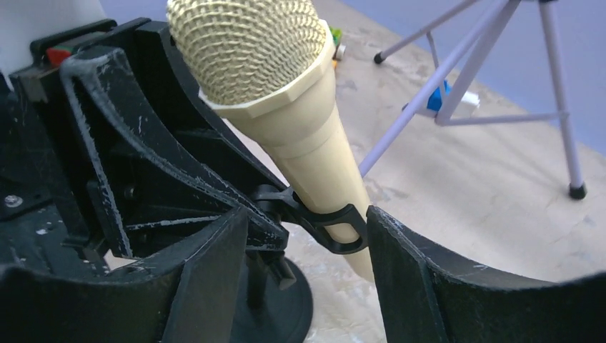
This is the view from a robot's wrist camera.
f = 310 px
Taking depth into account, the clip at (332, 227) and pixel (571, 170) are 448 millimetres apart.
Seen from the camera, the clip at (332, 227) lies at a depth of 168 millimetres.
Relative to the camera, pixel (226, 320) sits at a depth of 113 millimetres.
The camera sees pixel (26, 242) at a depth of 316 millimetres.
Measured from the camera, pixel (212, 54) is 85 millimetres away.
